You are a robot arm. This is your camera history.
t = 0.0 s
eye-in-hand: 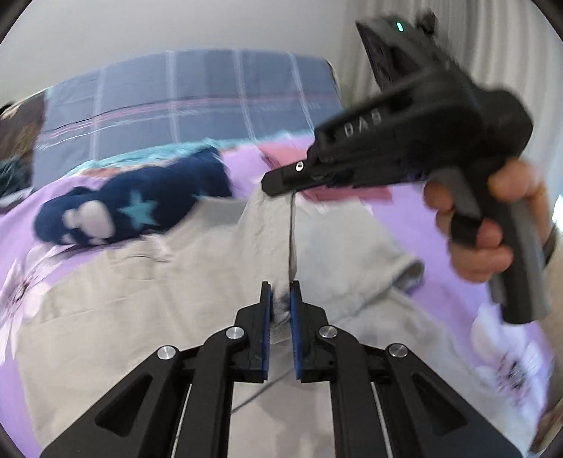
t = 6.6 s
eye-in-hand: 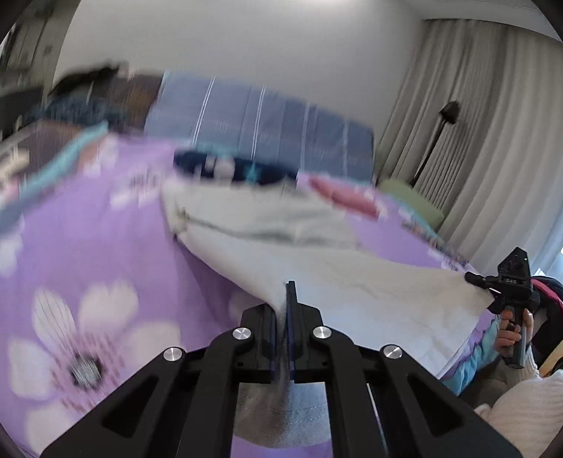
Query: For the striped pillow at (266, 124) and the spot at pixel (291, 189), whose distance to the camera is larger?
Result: the striped pillow at (266, 124)
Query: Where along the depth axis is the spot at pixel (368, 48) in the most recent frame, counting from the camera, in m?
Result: ~1.277 m
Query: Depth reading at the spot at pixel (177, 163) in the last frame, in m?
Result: ~0.595 m
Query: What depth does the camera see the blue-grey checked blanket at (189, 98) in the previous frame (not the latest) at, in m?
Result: ~0.740 m
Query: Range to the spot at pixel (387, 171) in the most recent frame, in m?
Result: ~1.743 m
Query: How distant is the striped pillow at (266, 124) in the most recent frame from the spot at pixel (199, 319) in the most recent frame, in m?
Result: ~1.177 m
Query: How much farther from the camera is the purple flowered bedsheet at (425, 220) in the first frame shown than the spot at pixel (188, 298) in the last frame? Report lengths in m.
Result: 0.118 m
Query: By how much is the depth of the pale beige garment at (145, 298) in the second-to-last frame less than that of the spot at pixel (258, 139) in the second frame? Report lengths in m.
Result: 0.955 m
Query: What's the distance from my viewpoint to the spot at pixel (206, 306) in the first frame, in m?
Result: ~0.212 m
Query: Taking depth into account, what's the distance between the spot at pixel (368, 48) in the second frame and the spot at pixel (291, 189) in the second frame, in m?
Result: ~1.603 m
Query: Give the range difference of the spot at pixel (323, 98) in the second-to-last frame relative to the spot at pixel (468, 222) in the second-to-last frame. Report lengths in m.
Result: ~0.965 m
